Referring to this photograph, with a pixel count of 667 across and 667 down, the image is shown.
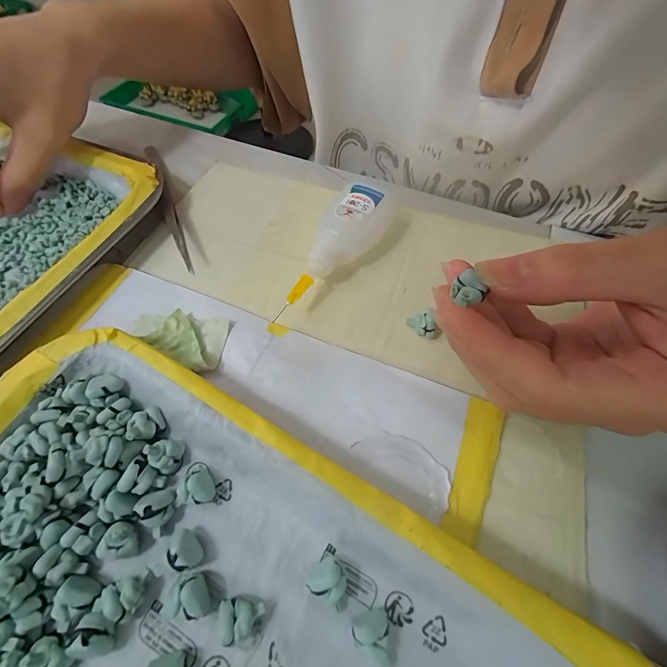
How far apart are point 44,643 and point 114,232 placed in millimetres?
170

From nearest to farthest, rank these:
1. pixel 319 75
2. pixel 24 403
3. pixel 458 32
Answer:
pixel 24 403
pixel 458 32
pixel 319 75

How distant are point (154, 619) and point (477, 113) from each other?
261 millimetres

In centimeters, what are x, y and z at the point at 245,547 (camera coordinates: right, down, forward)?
(-3.1, 7.5, 12.5)

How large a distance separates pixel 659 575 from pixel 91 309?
0.862ft

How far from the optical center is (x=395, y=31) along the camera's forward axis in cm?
20.0

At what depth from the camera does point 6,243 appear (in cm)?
20.4

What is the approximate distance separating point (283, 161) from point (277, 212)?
0.058 meters

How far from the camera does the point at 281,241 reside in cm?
21.5

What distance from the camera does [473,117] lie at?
193mm

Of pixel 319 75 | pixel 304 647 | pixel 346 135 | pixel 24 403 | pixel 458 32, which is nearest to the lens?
pixel 304 647

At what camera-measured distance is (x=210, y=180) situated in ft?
0.802

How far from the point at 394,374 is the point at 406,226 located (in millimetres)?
106

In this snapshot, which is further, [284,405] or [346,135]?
[346,135]

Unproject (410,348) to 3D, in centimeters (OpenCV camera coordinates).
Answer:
(3.8, 0.8, 17.5)

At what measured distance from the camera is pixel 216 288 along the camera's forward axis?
195mm

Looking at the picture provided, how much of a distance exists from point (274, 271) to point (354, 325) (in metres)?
0.057

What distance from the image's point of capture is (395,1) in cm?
19.0

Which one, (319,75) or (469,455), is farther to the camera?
(319,75)

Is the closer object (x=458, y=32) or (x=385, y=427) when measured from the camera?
(x=385, y=427)

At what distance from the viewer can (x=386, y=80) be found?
0.220 m

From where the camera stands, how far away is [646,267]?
0.353ft

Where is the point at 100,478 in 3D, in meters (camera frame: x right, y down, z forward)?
(-0.083, 0.052, 0.127)
